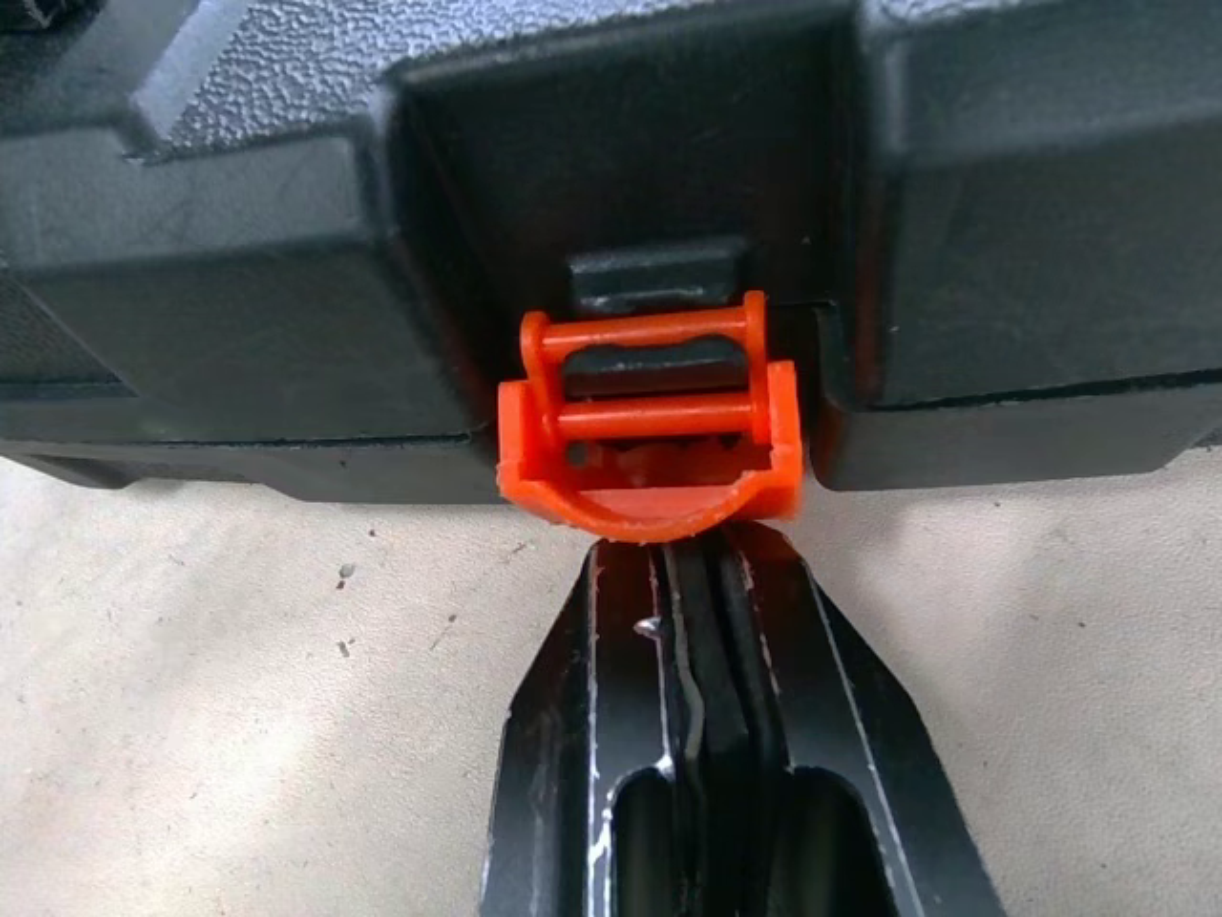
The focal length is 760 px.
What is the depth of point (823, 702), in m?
0.062
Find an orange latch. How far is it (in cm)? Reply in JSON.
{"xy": [642, 486], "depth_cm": 7.7}
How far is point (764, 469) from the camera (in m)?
0.074
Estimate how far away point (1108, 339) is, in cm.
6.1
